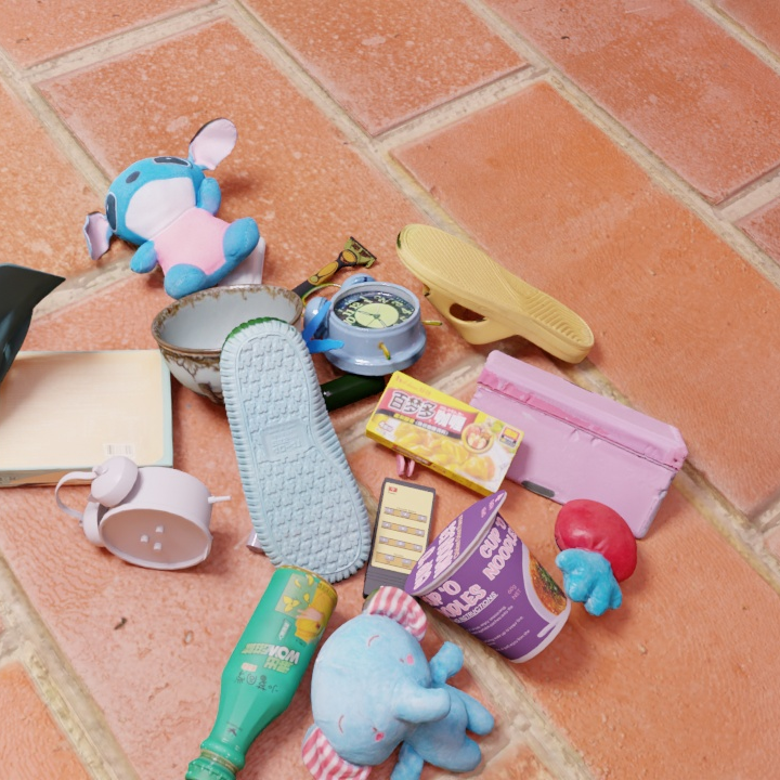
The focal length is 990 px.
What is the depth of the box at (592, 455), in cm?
109.7
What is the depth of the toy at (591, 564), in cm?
100.3
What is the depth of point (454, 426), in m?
1.034
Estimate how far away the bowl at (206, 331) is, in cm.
104.7
